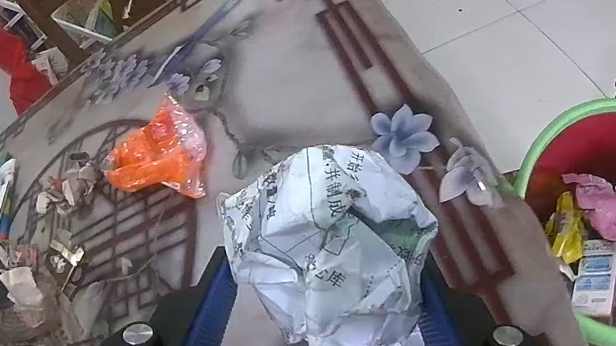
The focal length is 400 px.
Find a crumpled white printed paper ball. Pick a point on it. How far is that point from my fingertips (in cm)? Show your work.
Where the fingertips would meet: at (324, 268), depth ≈ 12.9 cm
Crumpled white printed paper ball: at (330, 242), depth ≈ 9.5 cm
Forward = object depth - fingertip depth = 9.5 - 12.9 = -3.4 cm
Right of the fingertips ≈ 0.1 cm
Down from the fingertips ≈ -1.6 cm
Straight-line distance = √(forward² + right² + down²) = √((-3.4)² + 0.1² + (-1.6)²) = 3.8 cm
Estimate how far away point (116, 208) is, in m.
0.398
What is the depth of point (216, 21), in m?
0.522
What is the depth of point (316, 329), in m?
0.096
